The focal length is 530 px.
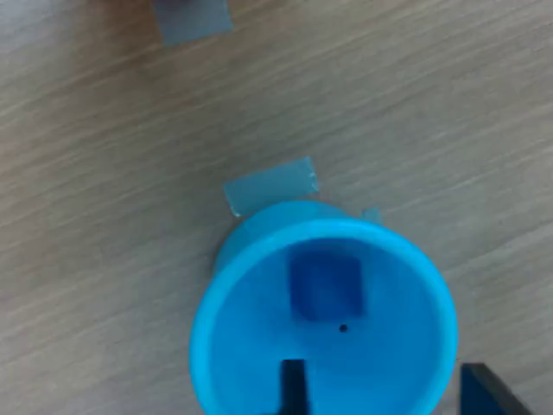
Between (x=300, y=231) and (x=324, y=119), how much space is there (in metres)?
0.09

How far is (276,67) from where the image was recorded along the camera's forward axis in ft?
0.79

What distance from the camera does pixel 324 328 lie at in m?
0.27

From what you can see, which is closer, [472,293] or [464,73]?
[464,73]

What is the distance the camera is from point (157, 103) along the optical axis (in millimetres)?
238

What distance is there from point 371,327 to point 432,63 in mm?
129

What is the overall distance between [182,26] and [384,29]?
0.09 meters

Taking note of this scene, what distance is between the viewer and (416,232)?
0.878 feet

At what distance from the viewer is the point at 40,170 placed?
0.24 m

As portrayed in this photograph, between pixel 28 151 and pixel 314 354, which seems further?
pixel 314 354

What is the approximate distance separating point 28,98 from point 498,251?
23.7cm

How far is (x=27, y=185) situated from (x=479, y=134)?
0.21 metres

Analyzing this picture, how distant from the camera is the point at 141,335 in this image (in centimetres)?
26.3

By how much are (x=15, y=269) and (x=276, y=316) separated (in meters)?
0.12

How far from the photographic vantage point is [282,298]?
0.26 m

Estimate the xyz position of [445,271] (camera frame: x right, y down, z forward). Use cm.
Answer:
(8.8, 3.2, 27.4)

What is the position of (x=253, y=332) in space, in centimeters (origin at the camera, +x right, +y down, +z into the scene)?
(-1.1, 6.0, 25.6)

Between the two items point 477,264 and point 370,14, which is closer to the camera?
point 370,14

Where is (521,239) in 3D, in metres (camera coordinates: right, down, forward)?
(0.127, 0.016, 0.275)

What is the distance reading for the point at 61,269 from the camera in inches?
9.88

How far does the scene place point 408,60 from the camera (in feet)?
0.81
